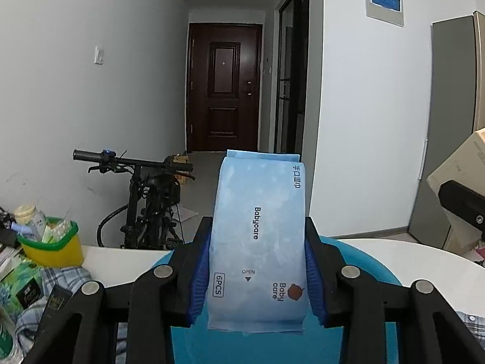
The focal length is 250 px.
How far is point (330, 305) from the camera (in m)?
0.067
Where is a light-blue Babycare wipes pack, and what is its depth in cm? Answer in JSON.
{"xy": [257, 278], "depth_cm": 9.4}
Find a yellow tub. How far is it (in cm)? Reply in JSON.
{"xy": [62, 254], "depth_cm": 33.2}
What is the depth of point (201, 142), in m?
4.238
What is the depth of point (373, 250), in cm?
52.5
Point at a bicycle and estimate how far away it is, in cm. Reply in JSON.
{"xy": [155, 187], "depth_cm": 127.2}
